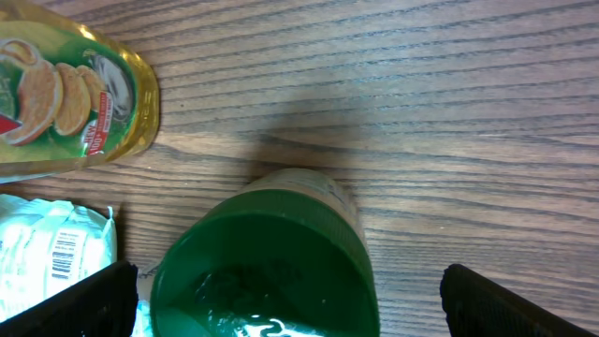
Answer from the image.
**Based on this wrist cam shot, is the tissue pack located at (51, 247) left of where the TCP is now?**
yes

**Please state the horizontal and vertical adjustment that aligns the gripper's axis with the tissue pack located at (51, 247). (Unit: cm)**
The gripper should go 12.9 centimeters to the left and 3.3 centimeters down.

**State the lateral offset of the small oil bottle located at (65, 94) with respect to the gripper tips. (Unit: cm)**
Close to 8.3 centimeters to the left.

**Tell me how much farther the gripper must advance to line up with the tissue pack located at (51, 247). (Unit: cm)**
5.3 centimeters forward.

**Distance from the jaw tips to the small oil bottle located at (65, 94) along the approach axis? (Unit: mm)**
The small oil bottle located at (65, 94): 36 millimeters.

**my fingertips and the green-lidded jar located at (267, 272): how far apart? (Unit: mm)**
I estimate 17 millimeters.

